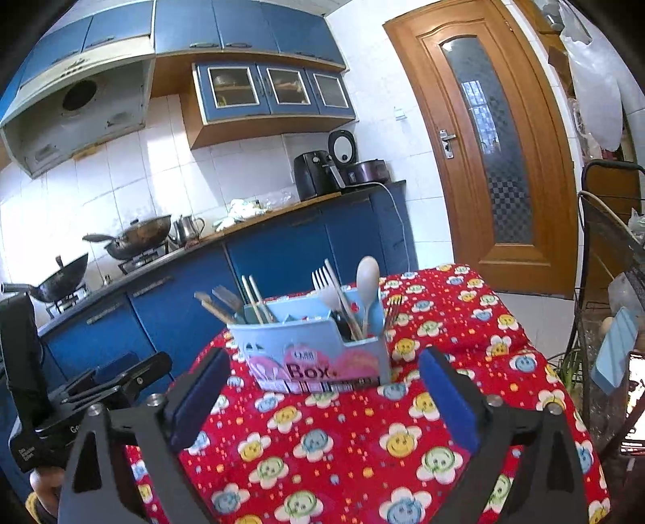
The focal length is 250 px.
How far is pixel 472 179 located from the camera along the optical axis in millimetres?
1163

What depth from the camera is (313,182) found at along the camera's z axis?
1298 millimetres

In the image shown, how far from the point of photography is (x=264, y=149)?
1.392 m

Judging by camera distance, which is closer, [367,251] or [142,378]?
[142,378]

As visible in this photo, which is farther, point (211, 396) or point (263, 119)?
point (263, 119)

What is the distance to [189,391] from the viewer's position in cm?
7.3

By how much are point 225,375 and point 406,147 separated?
167.5 cm

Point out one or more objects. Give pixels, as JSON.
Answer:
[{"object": "metal fork", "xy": [393, 310]}, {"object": "wire rack", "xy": [605, 258]}]

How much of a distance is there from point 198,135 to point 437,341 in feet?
4.220

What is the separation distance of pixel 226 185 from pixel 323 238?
0.677 m

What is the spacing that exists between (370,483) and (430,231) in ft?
5.314

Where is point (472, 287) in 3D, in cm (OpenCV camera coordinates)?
(28.1, 1.5, 40.7)

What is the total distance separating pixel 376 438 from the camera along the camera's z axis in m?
0.201

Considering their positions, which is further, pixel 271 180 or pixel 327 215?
pixel 271 180

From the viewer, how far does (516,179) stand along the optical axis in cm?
97.0

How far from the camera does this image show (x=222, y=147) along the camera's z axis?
121.6 cm

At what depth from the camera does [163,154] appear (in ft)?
3.281

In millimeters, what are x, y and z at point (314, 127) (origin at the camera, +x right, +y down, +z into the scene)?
(-62, -1073, 1510)
